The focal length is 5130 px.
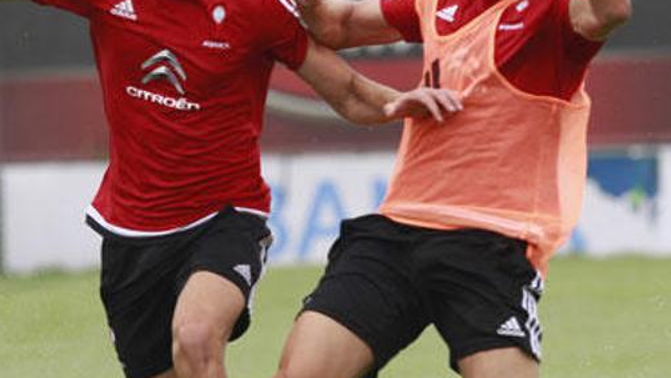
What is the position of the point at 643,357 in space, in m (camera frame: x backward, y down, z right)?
(-35.55, 1.17, 2.14)

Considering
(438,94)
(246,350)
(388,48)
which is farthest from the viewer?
(388,48)

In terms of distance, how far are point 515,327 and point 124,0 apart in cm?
245

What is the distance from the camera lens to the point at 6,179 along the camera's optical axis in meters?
65.3

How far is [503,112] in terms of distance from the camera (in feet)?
49.7

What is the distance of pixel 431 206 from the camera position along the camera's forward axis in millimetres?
15277

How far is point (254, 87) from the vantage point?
1688 centimetres

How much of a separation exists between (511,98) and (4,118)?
5563cm

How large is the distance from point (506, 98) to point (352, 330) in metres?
0.85

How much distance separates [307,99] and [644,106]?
4477mm

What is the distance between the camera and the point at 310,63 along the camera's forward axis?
54.5 feet

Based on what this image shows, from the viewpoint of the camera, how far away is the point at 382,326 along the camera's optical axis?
15.0 meters

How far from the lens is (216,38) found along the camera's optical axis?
16517 millimetres

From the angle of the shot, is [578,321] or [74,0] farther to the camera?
[578,321]

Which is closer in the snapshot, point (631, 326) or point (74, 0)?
point (74, 0)

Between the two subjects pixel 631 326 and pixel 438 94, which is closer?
pixel 438 94

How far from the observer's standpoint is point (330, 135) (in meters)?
66.8

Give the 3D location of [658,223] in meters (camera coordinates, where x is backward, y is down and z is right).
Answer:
(-60.42, 0.41, 3.80)

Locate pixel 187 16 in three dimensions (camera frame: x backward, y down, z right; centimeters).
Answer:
(-1659, -56, -48)

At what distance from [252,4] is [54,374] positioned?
20745mm

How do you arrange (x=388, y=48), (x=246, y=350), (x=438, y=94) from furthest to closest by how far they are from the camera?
(x=388, y=48) > (x=246, y=350) > (x=438, y=94)

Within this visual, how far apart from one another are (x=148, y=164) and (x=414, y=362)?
64.2 feet

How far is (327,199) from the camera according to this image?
202 ft
